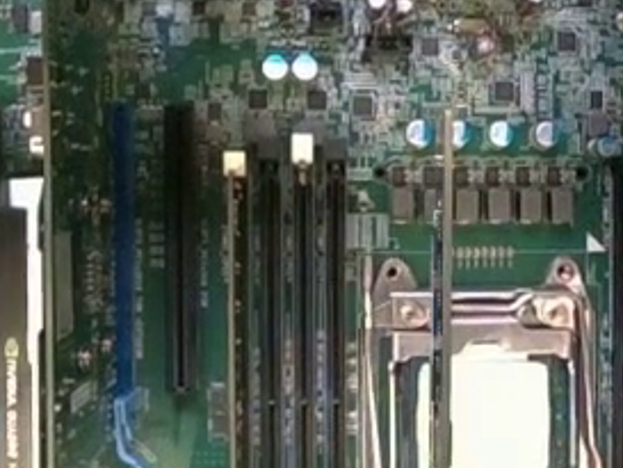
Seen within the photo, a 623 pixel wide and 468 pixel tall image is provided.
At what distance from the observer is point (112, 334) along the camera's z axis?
0.276 metres

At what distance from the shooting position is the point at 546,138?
11.08 inches

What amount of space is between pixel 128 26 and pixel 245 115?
46 mm

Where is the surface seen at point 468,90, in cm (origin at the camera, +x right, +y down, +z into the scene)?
(5.1, -4.7, 28.9)

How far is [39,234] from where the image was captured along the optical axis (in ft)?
0.723

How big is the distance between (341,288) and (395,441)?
0.052 m

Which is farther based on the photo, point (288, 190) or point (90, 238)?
point (288, 190)

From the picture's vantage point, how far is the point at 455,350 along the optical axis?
0.934 feet

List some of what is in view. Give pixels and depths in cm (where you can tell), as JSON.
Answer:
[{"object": "ram", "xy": [443, 311]}, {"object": "silver processor", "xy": [475, 414], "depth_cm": 28.3}]

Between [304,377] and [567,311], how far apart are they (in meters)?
0.087

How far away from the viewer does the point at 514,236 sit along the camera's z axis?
290 millimetres

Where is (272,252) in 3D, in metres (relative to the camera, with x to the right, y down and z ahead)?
(-0.012, 0.006, 0.285)

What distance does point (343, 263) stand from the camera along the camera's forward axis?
0.930 feet

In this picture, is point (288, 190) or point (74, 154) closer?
point (74, 154)

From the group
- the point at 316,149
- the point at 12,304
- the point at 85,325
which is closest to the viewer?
the point at 12,304

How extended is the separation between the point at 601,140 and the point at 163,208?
0.142 meters

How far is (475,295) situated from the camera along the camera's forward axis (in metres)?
0.289

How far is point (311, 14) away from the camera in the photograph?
0.281 metres
